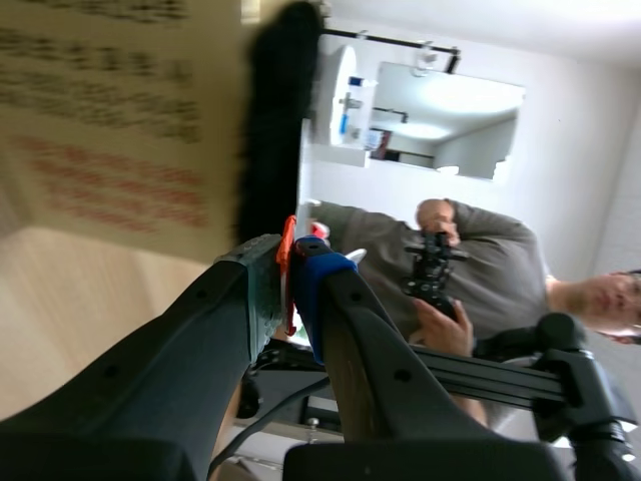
- what is distance of the point at (x=367, y=80) to the camera
Use metres. No need to be exact. Number only.
= 2.4
- I'd like the distance from the camera to the point at (x=391, y=30). Use metres. No need to be exact. Number only.
= 2.4
- Give me the range from the camera to the point at (x=373, y=189). Use metres. No need to be exact. Number only.
= 2.6
- Let me check the distance from the point at (x=373, y=189) to the point at (x=18, y=115). Use metres. No need to be exact. Number only.
= 2.5
- Which lies at a shorter distance from the camera: the point at (x=495, y=203) or the point at (x=18, y=115)?
= point at (x=18, y=115)
